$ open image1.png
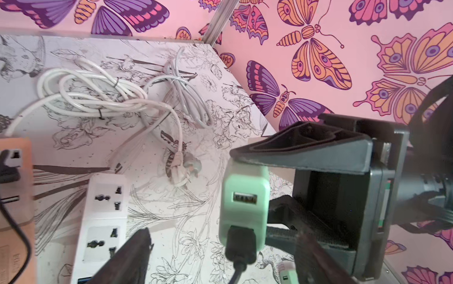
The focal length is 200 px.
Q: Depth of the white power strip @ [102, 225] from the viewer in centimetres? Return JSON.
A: {"answer_cm": 24.3}
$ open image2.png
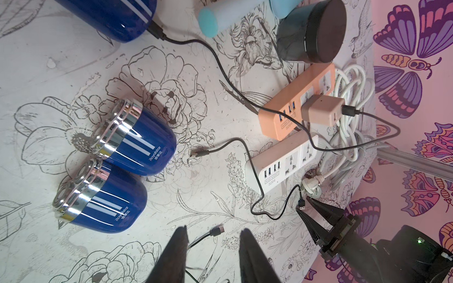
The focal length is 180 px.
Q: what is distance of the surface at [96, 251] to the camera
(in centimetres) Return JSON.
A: {"answer_cm": 20.1}
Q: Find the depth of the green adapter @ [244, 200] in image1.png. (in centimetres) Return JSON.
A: {"answer_cm": 10.8}
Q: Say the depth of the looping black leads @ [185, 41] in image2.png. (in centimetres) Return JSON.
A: {"answer_cm": 18.5}
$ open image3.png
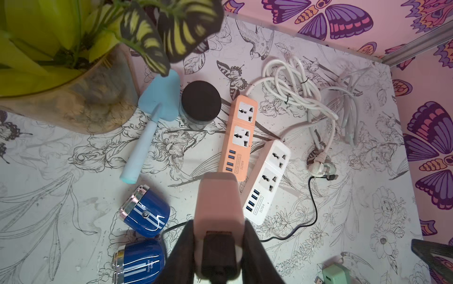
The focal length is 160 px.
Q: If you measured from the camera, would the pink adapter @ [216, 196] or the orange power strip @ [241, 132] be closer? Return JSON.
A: {"answer": "pink adapter"}
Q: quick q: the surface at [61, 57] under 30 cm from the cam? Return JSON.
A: {"answer": true}
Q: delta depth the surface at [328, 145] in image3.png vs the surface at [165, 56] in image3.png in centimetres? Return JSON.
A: {"answer_cm": 27.5}
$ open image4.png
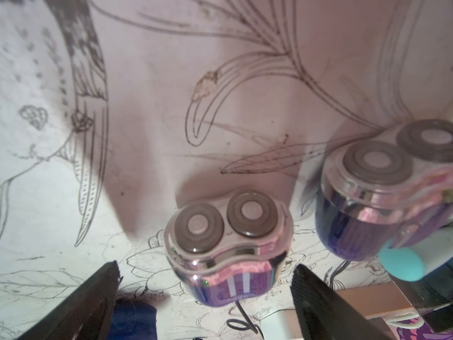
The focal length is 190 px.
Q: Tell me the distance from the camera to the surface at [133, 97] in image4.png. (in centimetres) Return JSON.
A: {"answer_cm": 6.0}
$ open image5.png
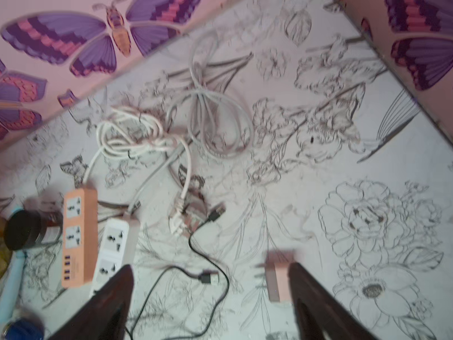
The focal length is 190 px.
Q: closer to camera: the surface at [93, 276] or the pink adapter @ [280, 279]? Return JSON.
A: {"answer": "pink adapter @ [280, 279]"}
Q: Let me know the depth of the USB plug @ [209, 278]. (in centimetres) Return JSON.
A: {"answer_cm": 29.7}
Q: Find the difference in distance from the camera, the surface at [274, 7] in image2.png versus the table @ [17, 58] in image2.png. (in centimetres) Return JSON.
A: {"answer_cm": 11.7}
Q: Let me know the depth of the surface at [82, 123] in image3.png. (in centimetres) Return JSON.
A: {"answer_cm": 21.6}
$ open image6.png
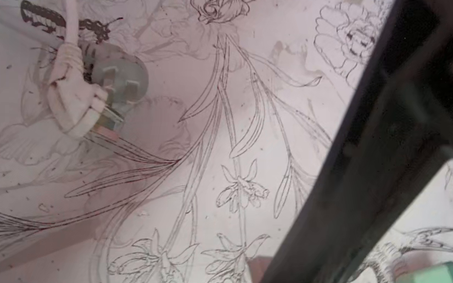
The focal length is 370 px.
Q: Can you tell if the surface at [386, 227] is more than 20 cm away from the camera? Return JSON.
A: {"answer": false}
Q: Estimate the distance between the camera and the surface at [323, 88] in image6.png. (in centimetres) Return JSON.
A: {"answer_cm": 33.3}
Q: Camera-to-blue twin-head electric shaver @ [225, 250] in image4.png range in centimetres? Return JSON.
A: {"answer_cm": 7.6}
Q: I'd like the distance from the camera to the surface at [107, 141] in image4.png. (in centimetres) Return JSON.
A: {"answer_cm": 6.6}
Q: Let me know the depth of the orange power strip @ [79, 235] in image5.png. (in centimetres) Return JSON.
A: {"answer_cm": 32.7}
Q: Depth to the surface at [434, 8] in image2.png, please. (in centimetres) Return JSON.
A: {"answer_cm": 37.9}
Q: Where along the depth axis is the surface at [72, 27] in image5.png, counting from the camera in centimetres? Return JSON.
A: {"answer_cm": 32.8}
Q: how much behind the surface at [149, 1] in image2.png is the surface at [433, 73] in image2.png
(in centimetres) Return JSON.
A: {"answer_cm": 32.9}
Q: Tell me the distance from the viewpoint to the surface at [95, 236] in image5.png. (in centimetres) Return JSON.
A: {"answer_cm": 34.8}
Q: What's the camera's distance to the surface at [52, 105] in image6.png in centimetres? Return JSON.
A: {"answer_cm": 24.1}
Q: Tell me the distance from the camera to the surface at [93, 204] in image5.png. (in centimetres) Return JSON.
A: {"answer_cm": 35.6}
